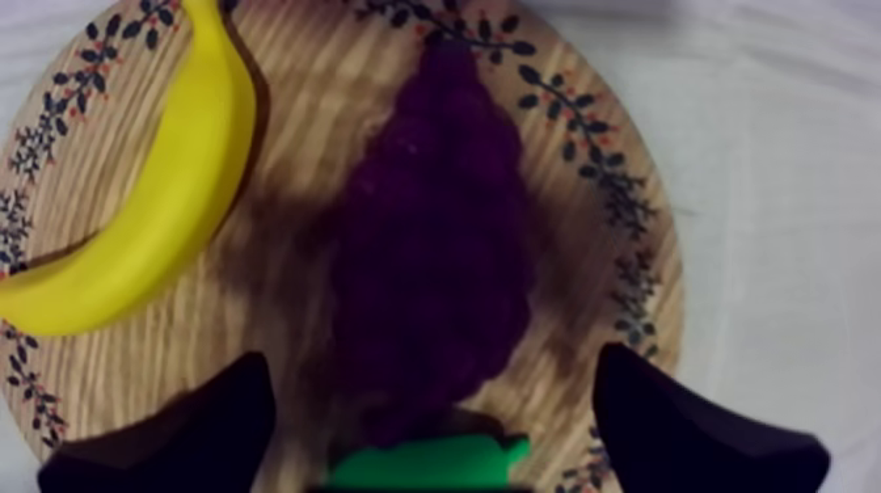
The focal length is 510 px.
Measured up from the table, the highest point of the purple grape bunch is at 45 mm.
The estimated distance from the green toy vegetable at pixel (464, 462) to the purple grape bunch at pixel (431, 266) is 80 mm.
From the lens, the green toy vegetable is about 173 mm away.
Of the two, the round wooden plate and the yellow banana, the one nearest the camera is the yellow banana.
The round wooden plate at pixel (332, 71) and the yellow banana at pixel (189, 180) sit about 61 mm from each other.
